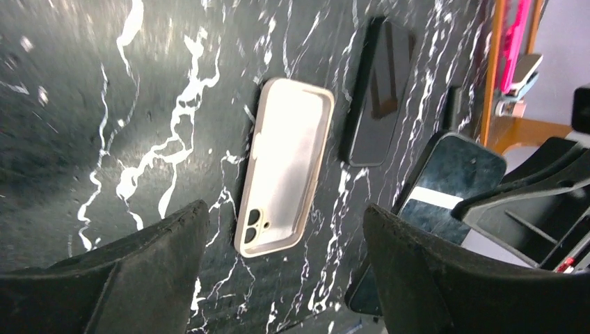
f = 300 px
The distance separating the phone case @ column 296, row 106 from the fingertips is 0.13 metres.
